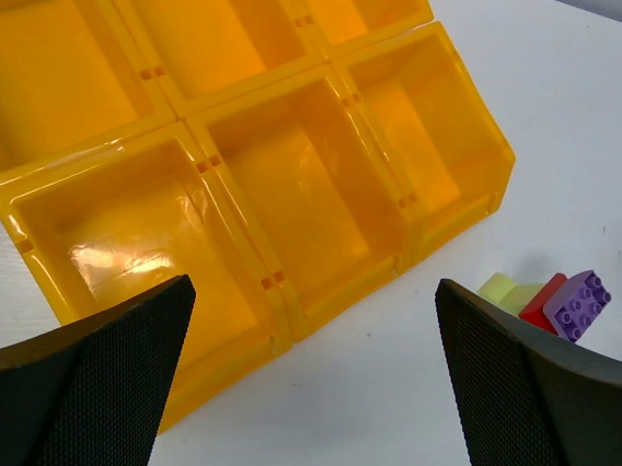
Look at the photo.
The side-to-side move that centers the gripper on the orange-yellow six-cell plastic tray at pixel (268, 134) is 0.051 metres left.
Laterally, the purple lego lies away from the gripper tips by 0.211 metres right.
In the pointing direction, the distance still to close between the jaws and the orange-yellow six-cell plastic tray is 0.229 metres.
